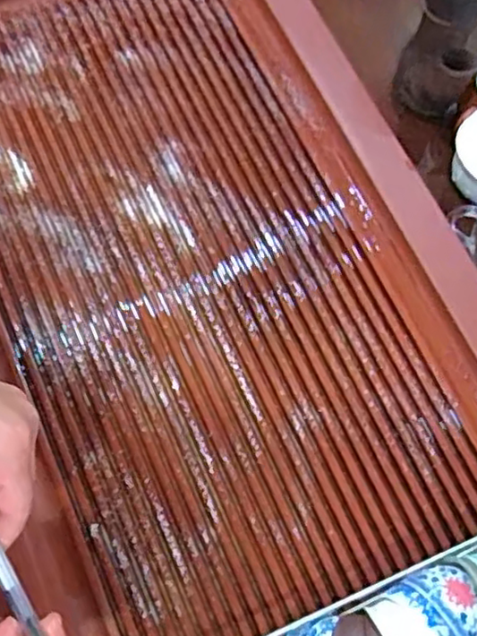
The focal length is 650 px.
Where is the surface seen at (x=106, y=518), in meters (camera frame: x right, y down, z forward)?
(-0.104, 0.157, 0.491)

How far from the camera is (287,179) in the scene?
61.2 cm

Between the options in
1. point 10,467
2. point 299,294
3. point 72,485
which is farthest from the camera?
point 299,294

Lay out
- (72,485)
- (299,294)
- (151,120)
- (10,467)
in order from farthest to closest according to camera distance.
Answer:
(151,120) > (299,294) > (72,485) > (10,467)

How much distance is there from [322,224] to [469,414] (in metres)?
0.209

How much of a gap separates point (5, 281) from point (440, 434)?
391mm

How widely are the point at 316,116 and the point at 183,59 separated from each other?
14.3cm

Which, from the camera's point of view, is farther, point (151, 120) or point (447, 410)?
point (151, 120)

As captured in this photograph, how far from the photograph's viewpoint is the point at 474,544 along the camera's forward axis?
1.433 feet

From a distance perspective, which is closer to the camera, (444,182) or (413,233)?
(413,233)

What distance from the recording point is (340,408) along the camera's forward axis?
0.530 metres

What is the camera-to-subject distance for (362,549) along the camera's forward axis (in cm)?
48.6

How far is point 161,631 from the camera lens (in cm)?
45.8

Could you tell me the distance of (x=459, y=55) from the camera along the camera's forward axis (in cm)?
62.9

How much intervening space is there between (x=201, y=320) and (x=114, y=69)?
0.277 m

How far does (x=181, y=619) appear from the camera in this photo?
1.516 ft

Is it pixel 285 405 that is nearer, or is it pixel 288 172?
pixel 285 405

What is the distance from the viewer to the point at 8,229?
590 millimetres

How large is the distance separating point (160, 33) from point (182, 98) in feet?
0.244

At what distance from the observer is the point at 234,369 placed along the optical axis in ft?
1.774

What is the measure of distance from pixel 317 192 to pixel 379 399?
0.200m

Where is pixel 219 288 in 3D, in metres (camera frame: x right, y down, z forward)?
(-0.016, -0.023, 0.566)

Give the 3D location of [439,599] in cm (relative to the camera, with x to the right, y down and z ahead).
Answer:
(12.7, 17.8, 39.0)
